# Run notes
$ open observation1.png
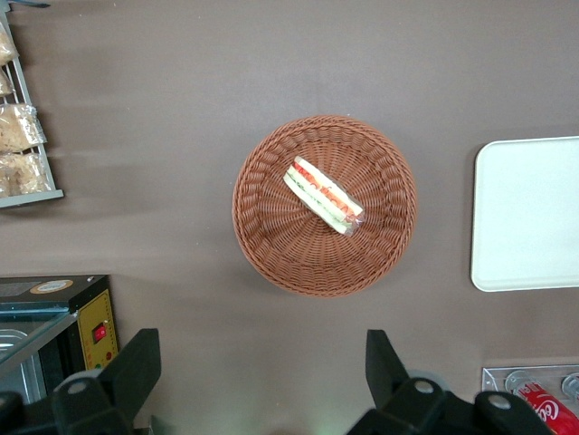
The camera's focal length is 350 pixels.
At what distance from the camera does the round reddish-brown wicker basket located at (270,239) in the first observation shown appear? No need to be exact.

The depth of the round reddish-brown wicker basket located at (270,239) in the first observation shown is 61cm.

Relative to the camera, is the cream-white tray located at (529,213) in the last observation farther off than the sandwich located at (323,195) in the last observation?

Yes.

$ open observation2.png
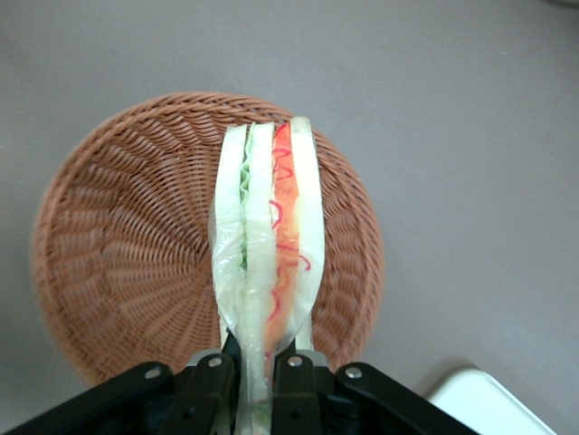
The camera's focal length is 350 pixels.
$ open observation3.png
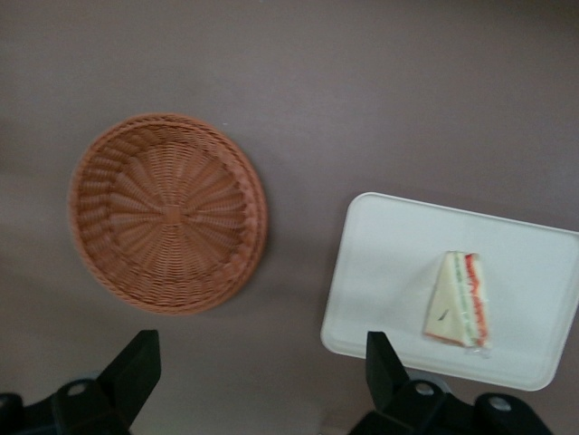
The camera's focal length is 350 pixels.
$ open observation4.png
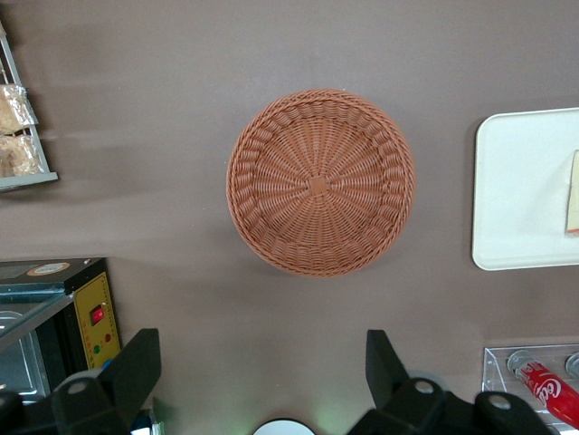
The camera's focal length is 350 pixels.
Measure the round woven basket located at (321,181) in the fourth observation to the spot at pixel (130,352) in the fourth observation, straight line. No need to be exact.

The straight-line distance between the round woven basket located at (321,181) in the fourth observation and the spot at pixel (130,352) in the fourth observation is 48cm.

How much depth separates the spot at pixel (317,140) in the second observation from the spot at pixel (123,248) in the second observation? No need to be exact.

Subtracting the depth of the spot at pixel (317,140) in the second observation from that of the spot at pixel (123,248) in the second observation gives 5cm.

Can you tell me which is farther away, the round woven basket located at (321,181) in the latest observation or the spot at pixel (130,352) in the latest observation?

From the camera's viewpoint, the farther of the round woven basket located at (321,181) in the latest observation and the spot at pixel (130,352) in the latest observation is the round woven basket located at (321,181) in the latest observation.

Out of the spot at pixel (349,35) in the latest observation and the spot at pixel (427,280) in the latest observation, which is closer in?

The spot at pixel (349,35) in the latest observation and the spot at pixel (427,280) in the latest observation differ in depth, and the closer of them is the spot at pixel (349,35) in the latest observation.

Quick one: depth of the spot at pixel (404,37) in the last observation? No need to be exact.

The distance between the lens and the spot at pixel (404,37) in the last observation is 54cm.

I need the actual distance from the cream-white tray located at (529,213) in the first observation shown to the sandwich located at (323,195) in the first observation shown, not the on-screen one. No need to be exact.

The actual distance between the cream-white tray located at (529,213) in the first observation shown and the sandwich located at (323,195) in the first observation shown is close to 38cm.

